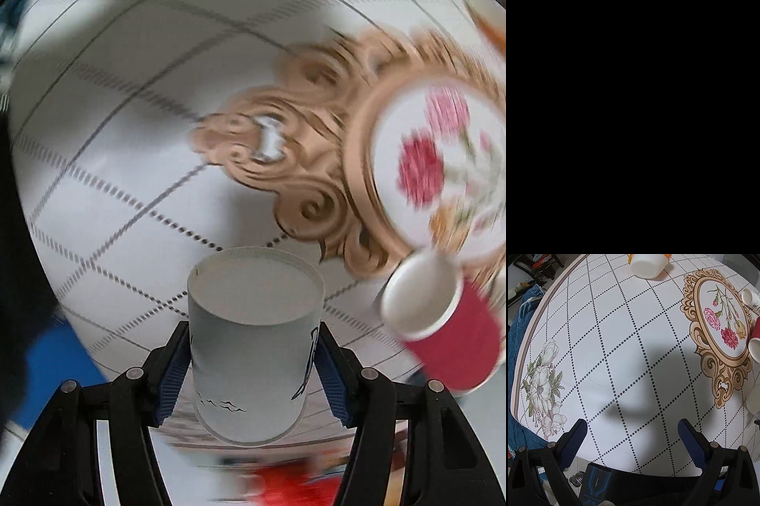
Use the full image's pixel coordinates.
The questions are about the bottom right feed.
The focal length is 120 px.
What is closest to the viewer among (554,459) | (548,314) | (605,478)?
(554,459)

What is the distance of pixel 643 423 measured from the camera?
0.534 feet

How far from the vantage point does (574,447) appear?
0.242 feet

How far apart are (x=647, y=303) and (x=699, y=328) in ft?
0.32

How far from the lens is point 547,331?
180mm

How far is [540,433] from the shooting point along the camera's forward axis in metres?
0.17

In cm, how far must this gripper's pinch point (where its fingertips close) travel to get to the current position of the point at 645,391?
4.7

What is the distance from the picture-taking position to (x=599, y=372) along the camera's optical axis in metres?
0.17

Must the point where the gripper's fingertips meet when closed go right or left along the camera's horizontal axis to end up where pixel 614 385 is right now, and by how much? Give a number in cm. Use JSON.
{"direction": "left", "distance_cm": 2.5}

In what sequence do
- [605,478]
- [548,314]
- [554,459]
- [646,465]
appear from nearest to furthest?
[554,459]
[646,465]
[548,314]
[605,478]

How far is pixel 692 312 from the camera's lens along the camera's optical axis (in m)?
0.17

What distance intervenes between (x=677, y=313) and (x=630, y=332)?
0.09m

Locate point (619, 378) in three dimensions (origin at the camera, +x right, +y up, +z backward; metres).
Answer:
(-0.020, 0.002, -0.168)

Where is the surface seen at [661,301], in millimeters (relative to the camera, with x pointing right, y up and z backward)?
(48, 138, -171)

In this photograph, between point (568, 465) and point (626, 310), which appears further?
point (626, 310)

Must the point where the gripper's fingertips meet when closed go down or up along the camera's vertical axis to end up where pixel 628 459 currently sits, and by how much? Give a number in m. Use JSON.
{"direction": "down", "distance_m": 0.087}

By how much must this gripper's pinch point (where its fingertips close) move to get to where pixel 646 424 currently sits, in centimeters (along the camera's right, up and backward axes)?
(2.1, -2.4, -3.3)

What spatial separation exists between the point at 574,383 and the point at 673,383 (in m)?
0.15

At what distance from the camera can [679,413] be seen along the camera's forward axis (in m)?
0.16

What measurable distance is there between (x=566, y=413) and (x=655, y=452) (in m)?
0.16

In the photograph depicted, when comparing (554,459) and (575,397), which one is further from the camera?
(575,397)

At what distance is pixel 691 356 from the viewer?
0.17 metres

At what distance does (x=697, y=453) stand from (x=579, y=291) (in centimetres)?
31.4

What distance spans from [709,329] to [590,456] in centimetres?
30.3

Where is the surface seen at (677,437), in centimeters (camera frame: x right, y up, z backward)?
(6.8, -8.8, -15.9)

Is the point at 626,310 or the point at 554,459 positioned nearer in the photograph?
the point at 554,459

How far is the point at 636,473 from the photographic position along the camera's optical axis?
0.527ft
